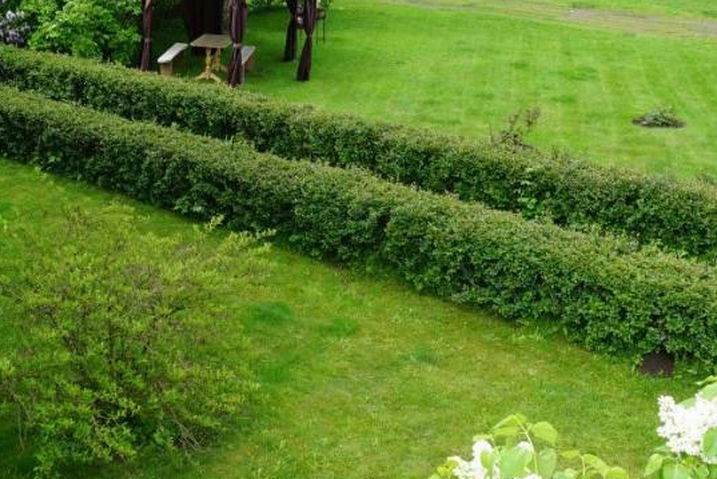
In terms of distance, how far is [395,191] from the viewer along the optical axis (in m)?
12.0

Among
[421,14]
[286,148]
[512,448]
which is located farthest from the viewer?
[421,14]

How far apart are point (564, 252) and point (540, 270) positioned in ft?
0.89

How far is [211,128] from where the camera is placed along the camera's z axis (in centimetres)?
1442

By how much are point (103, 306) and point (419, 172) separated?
5.56m

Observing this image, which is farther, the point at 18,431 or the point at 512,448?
the point at 18,431

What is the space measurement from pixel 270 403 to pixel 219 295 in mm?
1651

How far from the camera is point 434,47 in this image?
22.2m

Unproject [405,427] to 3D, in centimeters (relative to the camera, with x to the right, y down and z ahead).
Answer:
(35, 151, 917)

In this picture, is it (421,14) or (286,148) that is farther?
(421,14)

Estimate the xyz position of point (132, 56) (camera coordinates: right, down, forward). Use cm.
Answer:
(-393, -319, 1913)

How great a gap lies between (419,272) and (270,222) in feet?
6.30

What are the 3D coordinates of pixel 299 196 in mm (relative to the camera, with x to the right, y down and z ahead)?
(-654, -466, 12211)

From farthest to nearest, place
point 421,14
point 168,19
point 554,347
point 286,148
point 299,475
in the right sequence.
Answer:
1. point 421,14
2. point 168,19
3. point 286,148
4. point 554,347
5. point 299,475

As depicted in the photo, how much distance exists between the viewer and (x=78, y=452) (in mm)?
7925

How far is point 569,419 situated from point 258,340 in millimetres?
2888

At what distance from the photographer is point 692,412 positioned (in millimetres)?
3559

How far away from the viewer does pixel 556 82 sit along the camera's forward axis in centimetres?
1986

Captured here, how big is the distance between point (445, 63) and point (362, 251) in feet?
31.4

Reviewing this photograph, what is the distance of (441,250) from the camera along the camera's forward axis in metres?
11.3

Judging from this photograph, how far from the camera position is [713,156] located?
16.1m

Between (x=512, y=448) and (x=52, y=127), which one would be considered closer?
(x=512, y=448)

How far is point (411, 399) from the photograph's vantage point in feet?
31.5
